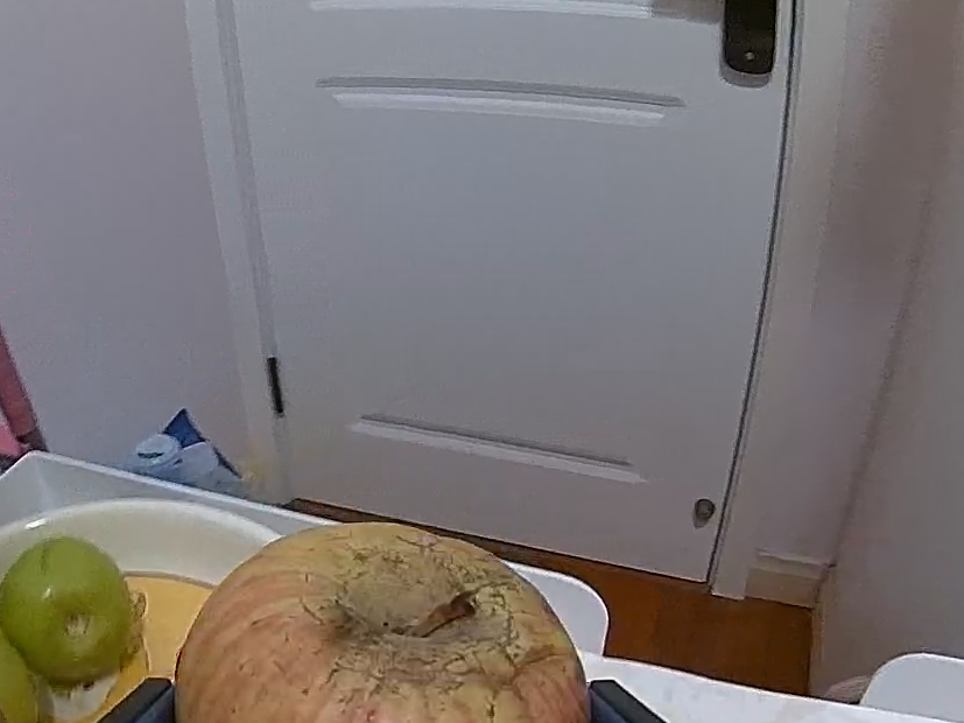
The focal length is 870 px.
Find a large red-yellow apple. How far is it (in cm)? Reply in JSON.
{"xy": [381, 716], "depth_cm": 11.0}
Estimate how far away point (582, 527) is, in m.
1.42
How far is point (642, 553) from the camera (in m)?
1.40
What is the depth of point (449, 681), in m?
0.11
